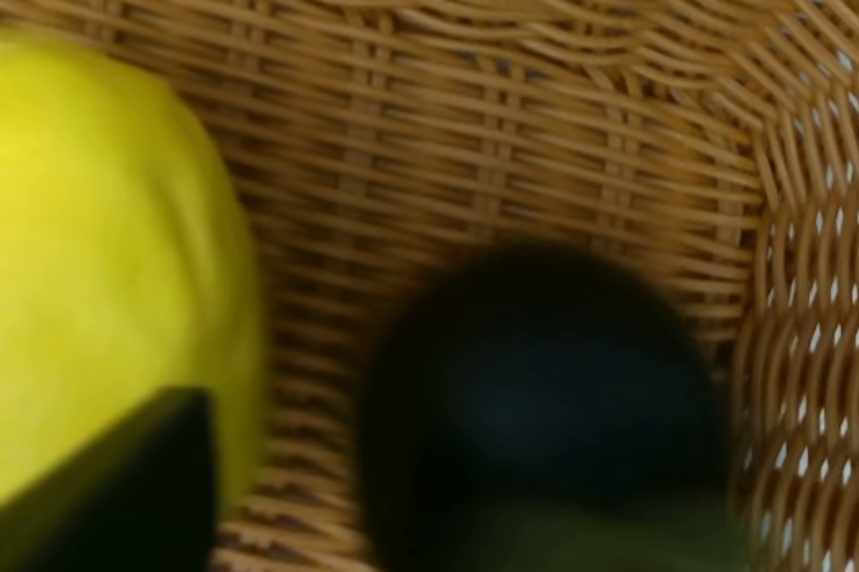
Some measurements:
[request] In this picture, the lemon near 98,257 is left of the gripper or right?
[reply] Aligning the TCP with the lemon near 98,257 requires a shift to the left.
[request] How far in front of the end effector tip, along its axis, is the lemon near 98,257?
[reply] The remaining forward travel before the fingers are even with the lemon near 98,257 is 0.5 inches.
